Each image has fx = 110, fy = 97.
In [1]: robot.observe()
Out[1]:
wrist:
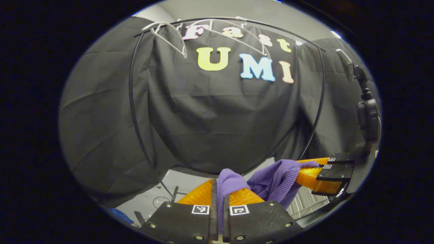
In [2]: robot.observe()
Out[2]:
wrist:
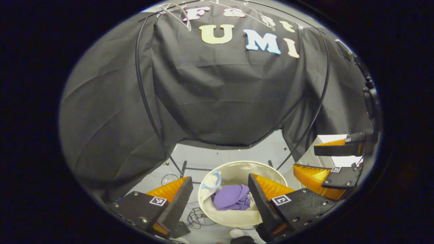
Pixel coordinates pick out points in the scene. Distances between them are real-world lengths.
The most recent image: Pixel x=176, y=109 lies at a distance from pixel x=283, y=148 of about 53.4 inches.
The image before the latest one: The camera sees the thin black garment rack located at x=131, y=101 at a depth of 12.3 inches.
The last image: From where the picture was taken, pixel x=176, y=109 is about 40.3 inches away.
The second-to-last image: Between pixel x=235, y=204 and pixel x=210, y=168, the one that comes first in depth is pixel x=235, y=204.
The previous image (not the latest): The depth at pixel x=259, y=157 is 33.6 inches.
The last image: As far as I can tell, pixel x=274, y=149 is 45.1 inches from the camera.
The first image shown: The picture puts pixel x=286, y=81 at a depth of 27.3 inches.
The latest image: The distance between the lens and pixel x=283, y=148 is 45.3 inches.
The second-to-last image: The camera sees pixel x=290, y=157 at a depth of 32.8 inches.
